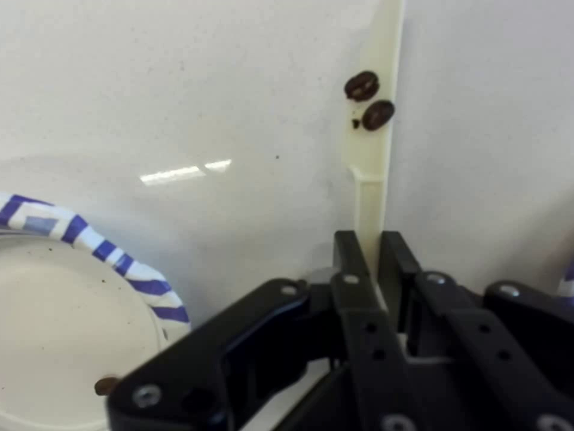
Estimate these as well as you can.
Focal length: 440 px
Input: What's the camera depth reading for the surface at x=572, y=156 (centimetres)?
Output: Close to 17.6 cm.
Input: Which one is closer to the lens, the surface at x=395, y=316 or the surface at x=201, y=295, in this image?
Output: It looks like the surface at x=395, y=316 is nearer.
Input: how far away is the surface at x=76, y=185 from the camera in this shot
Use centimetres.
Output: 17.4 cm or so.
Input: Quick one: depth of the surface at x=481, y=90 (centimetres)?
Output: The camera is 16.8 cm from the surface at x=481, y=90.
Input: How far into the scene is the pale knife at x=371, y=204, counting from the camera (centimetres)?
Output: Roughly 17.5 cm.
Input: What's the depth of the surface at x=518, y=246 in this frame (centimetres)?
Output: I'd estimate 18.6 cm.
